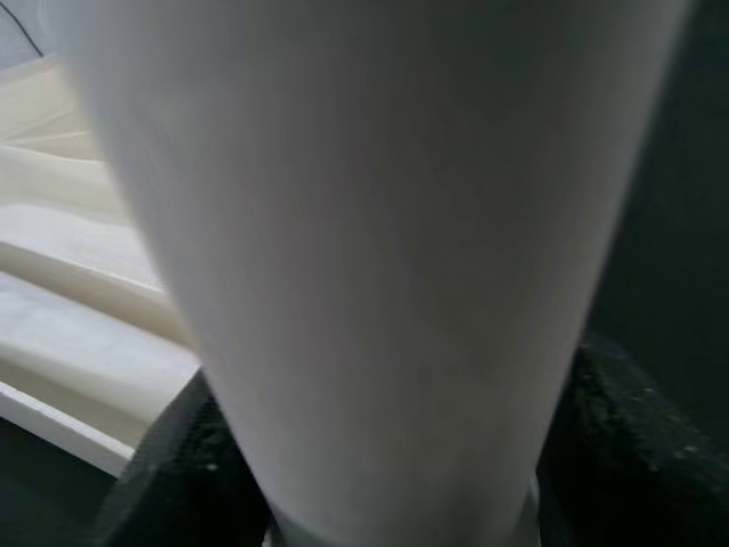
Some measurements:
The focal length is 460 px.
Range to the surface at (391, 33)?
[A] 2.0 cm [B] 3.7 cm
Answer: B
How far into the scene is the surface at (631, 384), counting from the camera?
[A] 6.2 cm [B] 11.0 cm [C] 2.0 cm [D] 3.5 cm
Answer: A
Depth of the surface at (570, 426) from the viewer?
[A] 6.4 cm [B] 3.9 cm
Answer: A
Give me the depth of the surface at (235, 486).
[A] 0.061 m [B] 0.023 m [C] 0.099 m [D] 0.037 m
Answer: A
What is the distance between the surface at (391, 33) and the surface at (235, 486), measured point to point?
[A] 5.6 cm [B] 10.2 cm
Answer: A
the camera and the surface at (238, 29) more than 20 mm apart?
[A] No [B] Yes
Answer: B
